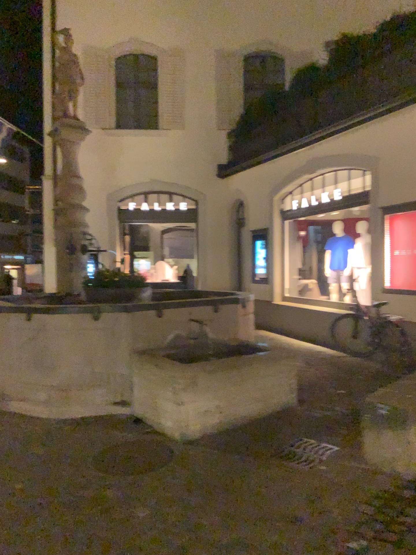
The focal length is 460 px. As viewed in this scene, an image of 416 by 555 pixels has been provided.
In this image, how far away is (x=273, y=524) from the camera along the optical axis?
2695mm

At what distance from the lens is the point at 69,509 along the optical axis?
2912 millimetres

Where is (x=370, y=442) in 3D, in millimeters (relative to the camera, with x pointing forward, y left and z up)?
(3762, -1327, -1386)

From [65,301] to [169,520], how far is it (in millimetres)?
2573

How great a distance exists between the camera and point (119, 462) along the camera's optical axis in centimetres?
355

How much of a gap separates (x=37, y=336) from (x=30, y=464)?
1410 millimetres

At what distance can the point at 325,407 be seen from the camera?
14.7 ft

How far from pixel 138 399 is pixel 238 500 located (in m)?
1.59

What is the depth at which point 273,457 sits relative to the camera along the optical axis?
3590mm

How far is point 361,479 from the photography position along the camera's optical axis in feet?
10.4

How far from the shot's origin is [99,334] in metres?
4.70

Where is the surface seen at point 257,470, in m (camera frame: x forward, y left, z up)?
(3.38, -0.37, -1.45)

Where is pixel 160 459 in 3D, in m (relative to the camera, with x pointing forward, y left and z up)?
(3.57, 0.36, -1.45)

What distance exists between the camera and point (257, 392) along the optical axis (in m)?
4.33

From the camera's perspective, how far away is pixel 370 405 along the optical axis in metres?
3.45

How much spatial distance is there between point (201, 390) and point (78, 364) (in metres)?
1.42

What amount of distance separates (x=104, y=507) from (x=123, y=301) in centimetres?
220
